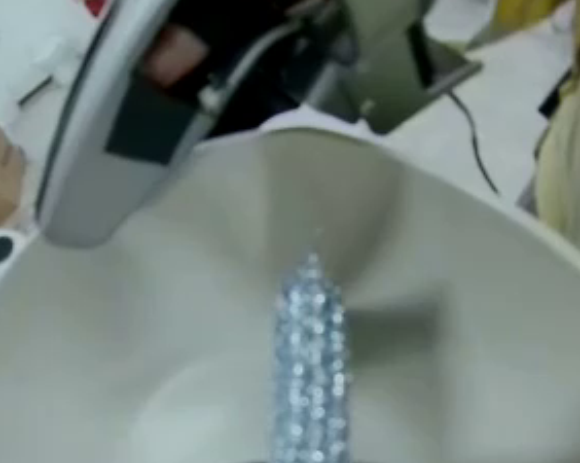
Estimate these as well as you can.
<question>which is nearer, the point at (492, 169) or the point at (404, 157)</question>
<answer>the point at (404, 157)</answer>
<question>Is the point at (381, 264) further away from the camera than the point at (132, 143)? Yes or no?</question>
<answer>yes</answer>
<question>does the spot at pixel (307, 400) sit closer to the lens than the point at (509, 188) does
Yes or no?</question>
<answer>yes</answer>
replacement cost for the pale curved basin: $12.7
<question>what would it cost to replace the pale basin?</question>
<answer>$12.7</answer>
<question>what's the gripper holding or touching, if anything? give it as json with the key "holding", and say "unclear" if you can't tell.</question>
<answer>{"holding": "unclear"}</answer>
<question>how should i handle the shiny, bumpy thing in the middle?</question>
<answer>gently, without squeezing hard</answer>
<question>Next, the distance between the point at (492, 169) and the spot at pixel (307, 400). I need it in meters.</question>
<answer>approximately 1.487 m</answer>
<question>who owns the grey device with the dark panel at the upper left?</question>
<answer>can't tell who owns it from a photo.</answer>
